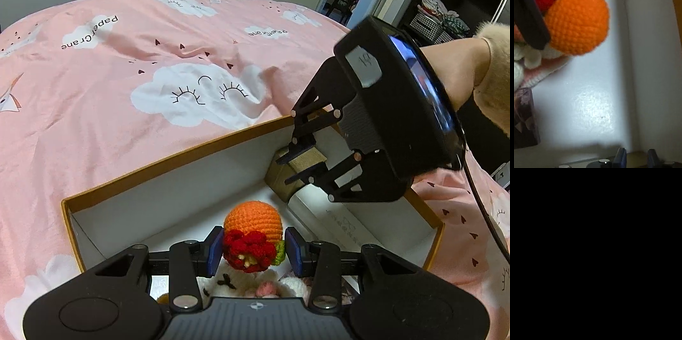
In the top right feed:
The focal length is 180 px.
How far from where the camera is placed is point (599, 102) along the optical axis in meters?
0.223

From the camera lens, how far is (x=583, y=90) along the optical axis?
0.730ft

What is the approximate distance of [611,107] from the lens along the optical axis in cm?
22.4

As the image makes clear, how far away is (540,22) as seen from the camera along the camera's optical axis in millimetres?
102

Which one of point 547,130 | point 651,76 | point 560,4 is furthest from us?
point 547,130

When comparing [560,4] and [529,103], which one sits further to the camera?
[529,103]

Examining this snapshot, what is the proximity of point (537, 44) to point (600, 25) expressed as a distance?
4.2 cm

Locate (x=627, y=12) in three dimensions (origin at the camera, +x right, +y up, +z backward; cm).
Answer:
(3.3, 9.1, -22.2)

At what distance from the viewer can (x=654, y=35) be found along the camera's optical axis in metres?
0.164

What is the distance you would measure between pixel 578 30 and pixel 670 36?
2.97 inches

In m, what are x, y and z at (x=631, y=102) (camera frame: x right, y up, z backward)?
(0.040, -0.022, -0.218)

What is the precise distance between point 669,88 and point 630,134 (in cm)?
9.3

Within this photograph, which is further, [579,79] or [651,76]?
[579,79]

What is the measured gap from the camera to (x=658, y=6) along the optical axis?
0.154m

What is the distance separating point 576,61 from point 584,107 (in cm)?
5.5

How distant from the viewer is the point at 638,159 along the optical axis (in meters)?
0.197

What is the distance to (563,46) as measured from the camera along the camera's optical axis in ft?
0.390

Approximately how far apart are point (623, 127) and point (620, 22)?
13.3cm

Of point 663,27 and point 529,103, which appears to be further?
point 529,103

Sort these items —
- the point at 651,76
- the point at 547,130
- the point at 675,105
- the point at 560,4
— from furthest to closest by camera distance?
the point at 547,130, the point at 651,76, the point at 675,105, the point at 560,4

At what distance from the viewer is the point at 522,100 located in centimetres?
19.0

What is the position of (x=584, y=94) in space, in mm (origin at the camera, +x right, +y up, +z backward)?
(-16, -12, -222)

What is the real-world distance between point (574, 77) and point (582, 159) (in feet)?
0.320
